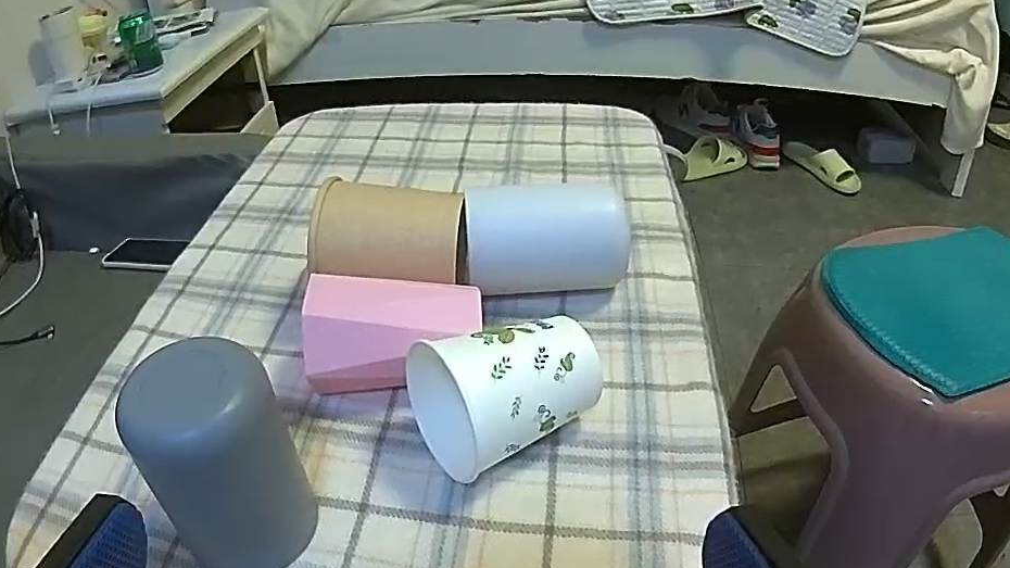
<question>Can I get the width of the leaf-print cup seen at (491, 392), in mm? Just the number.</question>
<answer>59</answer>
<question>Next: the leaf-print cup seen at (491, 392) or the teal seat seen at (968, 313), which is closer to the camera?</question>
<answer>leaf-print cup</answer>
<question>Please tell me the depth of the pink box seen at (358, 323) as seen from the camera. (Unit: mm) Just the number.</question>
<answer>350</answer>
